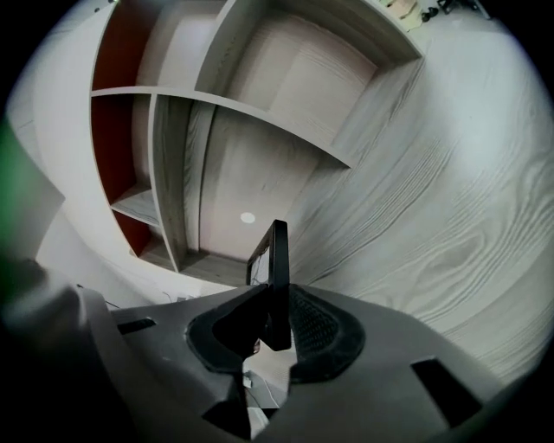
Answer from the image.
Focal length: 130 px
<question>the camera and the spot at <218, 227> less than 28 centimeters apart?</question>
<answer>no</answer>
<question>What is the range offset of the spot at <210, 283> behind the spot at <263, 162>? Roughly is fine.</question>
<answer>21 centimeters</answer>
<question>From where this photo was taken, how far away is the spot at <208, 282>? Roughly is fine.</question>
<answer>52 centimeters</answer>
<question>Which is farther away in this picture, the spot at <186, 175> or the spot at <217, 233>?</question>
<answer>the spot at <217, 233></answer>
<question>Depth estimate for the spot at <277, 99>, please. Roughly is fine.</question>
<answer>21 centimeters</answer>
